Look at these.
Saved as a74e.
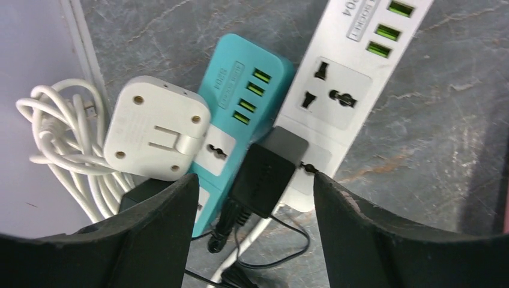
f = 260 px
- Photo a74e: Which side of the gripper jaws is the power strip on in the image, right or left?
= right
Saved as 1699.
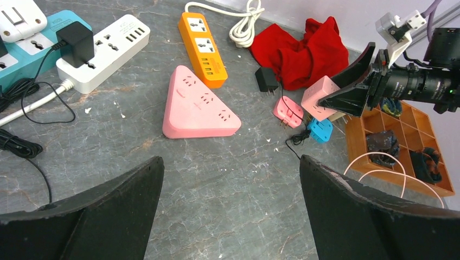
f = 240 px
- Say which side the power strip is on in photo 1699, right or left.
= left
